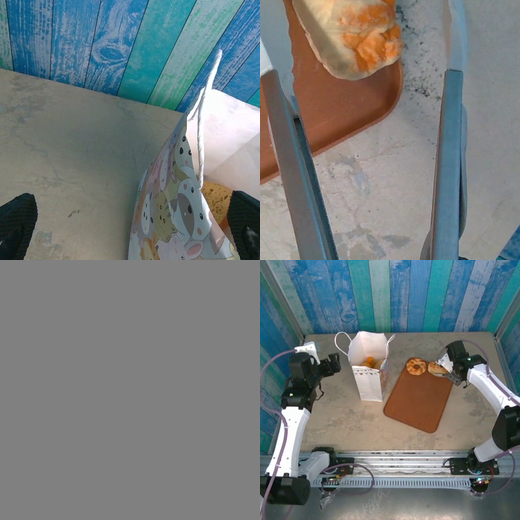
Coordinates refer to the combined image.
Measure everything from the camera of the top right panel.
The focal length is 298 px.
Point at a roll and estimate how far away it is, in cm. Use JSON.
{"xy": [352, 25], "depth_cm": 17.0}
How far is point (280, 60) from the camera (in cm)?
11.1
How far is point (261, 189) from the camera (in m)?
0.214
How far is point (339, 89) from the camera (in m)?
0.221
